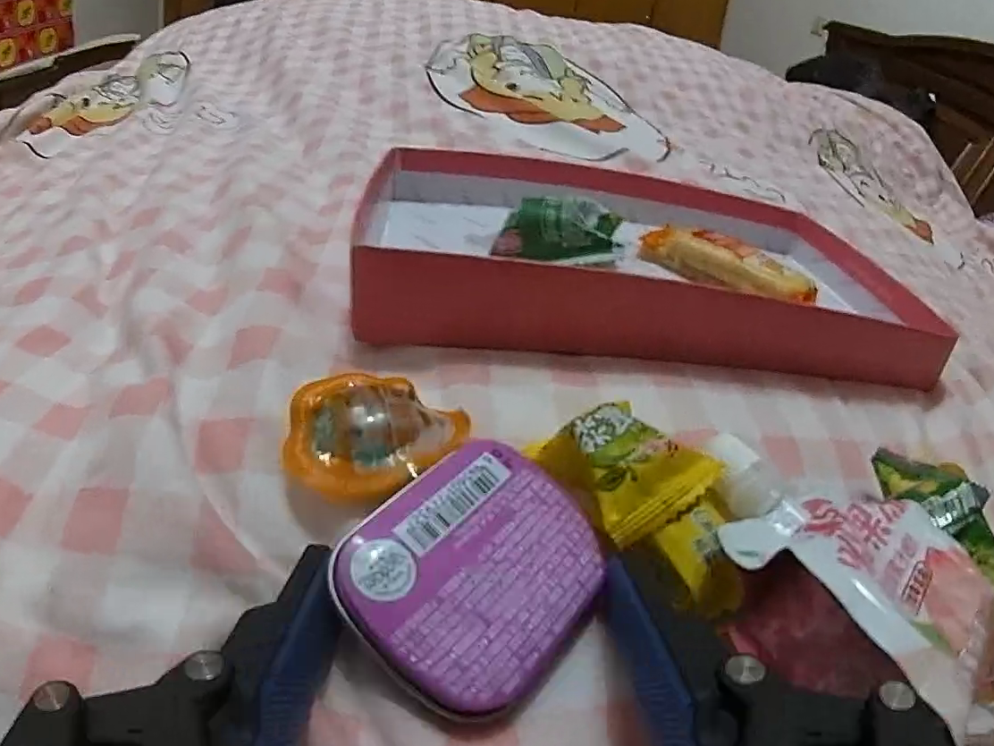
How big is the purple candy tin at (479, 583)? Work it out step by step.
Actual size ≈ 4.5 cm
Edges: (399, 493), (550, 663)
Size in the image = √((550 - 399)² + (663 - 493)²) = 227 px
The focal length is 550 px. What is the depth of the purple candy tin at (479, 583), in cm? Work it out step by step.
Depth = focal length · actual size / size in the image = 550 · 4.5 / 227 = 10.9 cm
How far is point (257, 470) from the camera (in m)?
0.127
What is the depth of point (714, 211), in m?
0.319
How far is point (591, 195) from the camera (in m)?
0.311
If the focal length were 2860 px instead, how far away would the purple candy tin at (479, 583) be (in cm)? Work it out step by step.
Depth = focal length · actual size / size in the image = 2860 · 4.5 / 227 = 56.7 cm
